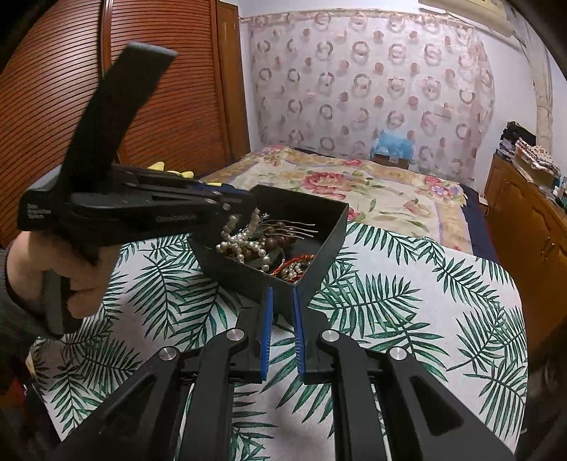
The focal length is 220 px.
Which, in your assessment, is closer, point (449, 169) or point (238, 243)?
point (238, 243)

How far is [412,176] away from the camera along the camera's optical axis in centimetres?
107.6

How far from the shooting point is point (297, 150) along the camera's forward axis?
140.4cm

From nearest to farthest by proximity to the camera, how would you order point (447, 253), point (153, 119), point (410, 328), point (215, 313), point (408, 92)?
point (410, 328)
point (215, 313)
point (447, 253)
point (153, 119)
point (408, 92)

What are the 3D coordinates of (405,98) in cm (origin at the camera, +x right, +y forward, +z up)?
(103.2, 133.3, 118.3)

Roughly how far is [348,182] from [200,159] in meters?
0.84

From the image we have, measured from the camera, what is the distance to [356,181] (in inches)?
41.81

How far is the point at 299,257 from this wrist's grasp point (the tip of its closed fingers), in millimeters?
112

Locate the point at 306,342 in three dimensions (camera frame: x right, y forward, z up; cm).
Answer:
(1.0, 7.8, -4.0)

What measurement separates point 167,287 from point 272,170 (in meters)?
1.07

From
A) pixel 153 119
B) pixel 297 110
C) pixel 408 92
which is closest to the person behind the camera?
pixel 153 119

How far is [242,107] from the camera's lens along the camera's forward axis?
6.498 ft

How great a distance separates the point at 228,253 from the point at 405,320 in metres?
0.19

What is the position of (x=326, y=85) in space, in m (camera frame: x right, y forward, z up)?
(0.395, 1.572, 1.373)

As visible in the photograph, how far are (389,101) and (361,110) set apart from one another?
281 millimetres

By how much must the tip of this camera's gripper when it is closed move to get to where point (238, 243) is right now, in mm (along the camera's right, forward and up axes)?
(-46, 92, 32)

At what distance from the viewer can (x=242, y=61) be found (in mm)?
1685

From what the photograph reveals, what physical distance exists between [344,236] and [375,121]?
1.85 m

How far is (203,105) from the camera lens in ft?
3.34

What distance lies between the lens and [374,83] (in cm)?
137.7

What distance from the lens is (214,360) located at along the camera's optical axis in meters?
0.06

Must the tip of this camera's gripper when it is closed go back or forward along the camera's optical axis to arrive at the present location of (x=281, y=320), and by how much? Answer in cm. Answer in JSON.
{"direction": "forward", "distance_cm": 6.5}

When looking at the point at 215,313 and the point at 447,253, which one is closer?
the point at 215,313

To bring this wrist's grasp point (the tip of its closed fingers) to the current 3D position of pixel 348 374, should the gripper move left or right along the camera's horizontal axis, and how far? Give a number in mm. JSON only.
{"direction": "right", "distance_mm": 20}

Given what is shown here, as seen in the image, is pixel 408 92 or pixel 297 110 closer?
pixel 408 92

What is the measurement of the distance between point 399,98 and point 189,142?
166.6 centimetres

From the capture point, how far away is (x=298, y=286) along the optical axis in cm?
15.8
